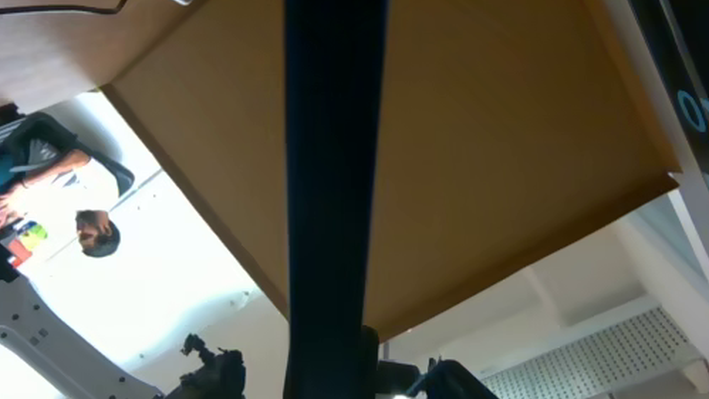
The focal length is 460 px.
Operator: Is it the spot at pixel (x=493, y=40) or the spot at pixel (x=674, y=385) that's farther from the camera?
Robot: the spot at pixel (x=674, y=385)
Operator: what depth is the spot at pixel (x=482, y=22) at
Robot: roughly 844mm
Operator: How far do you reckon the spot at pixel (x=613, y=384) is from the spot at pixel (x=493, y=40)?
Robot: roughly 2797mm
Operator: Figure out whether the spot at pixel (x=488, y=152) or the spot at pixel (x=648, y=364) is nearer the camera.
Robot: the spot at pixel (x=488, y=152)
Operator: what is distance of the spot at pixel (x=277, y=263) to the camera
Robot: roughly 1009mm
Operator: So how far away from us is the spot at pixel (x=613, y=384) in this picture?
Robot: roughly 2834mm
